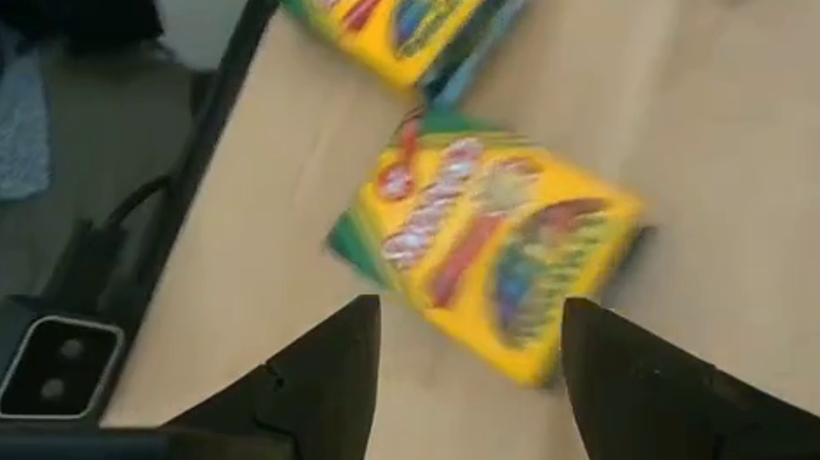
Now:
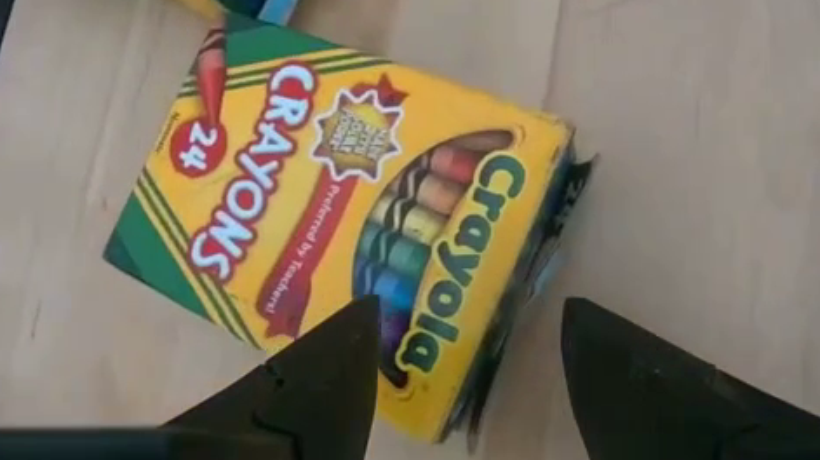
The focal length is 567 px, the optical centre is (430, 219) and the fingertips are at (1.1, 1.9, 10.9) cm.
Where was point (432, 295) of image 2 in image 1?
[539, 295]
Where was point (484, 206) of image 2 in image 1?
[582, 245]
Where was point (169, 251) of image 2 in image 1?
[370, 247]
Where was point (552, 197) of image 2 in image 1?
[625, 246]
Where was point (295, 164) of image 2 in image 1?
[460, 202]
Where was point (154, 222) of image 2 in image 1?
[361, 227]
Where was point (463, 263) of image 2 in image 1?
[563, 278]
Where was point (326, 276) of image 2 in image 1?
[472, 275]
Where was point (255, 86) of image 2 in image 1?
[439, 148]
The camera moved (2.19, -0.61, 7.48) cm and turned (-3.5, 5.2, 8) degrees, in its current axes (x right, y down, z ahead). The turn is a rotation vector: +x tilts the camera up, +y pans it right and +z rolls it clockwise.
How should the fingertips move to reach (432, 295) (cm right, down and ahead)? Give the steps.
Same point in image 1: (539, 295)
Lens distortion: small
Corrected for the turn = (539, 295) rotated by (3.5, -5.2, -8) degrees = (493, 247)
Shift in x = 493 - 432 = 61 px
Pixels from centre = 493 - 430 = 63 px
Depth = (focal length × move right - pixels from centre × move ahead) / shift = (567 × 2.19 - 63 × 7.48) / 61 = (1241.73 - 471.24) / 61 = 770.49 / 61 = 12.6 cm
Right of the camera = (x - centre x) × depth / focal length = (432 - 430) × 12.6 / 567 = 0.0 cm
Down from the camera = (y - centre y) × depth / focal length = (295 - 219) × 12.6 / 567 = 1.7 cm
Offset = (right, down, depth) - fingertips = (0.0, 1.7, 12.6) - (1.1, 1.9, 10.9) = (-1.1, -0.2, 1.7) cm
Between the fingers? no
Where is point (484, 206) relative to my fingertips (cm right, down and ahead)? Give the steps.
Same point in image 1: (582, 245)
Lens distortion: small
Corrected for the turn = (582, 245) rotated by (3.5, -5.2, -8) degrees = (528, 193)
Shift in x = 528 - 484 = 44 px
Pixels from centre = 528 - 430 = 98 px
Depth = (focal length × move right - pixels from centre × move ahead) / shift = (567 × 2.19 - 98 × 7.48) / 44 = (1241.73 - 733.04) / 44 = 508.69 / 44 = 11.6 cm
Right of the camera = (x - centre x) × depth / focal length = (484 - 430) × 11.6 / 567 = 1.1 cm
Down from the camera = (y - centre y) × depth / focal length = (206 - 219) × 11.6 / 567 = -0.3 cm
Offset = (right, down, depth) - fingertips = (1.1, -0.3, 11.6) - (1.1, 1.9, 10.9) = (0.0, -2.2, 0.7) cm
Between the fingers? maybe
